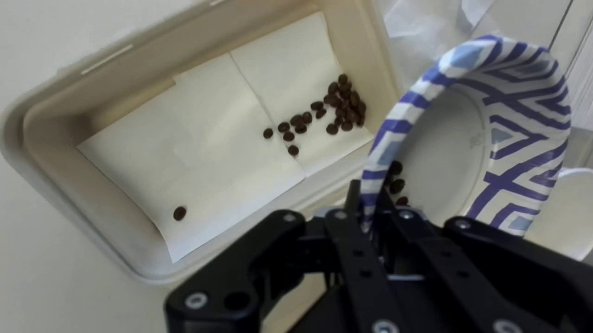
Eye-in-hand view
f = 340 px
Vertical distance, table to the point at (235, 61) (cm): 0
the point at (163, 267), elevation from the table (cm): 3
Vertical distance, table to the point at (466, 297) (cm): 21
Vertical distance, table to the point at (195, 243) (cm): 2
